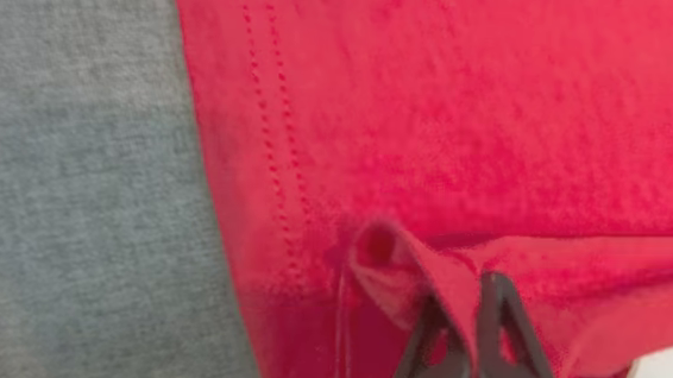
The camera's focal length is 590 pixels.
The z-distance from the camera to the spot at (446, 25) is 0.13 meters.
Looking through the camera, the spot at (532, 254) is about 0.12 meters away.
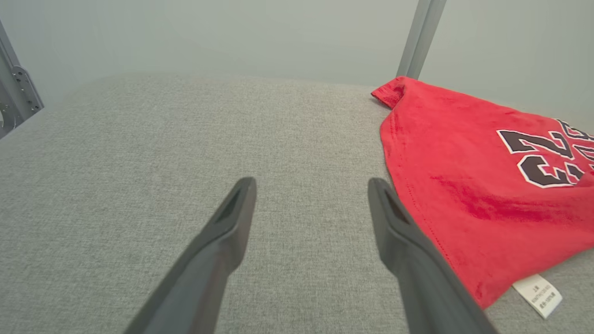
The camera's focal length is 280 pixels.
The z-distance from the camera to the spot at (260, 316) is 0.16 meters.
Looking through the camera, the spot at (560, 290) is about 0.18 meters away.
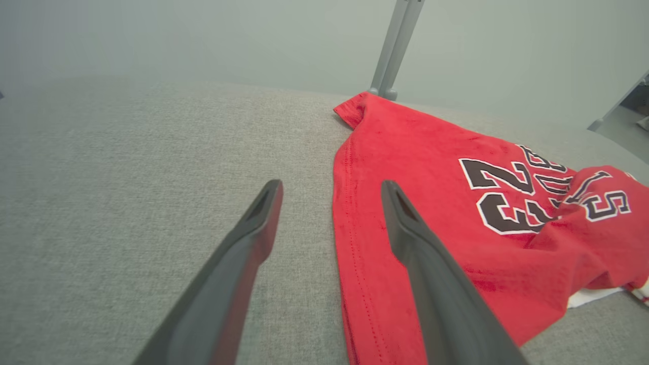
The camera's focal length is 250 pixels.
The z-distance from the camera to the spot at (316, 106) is 0.33 meters.
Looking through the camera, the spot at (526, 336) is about 0.14 meters away.
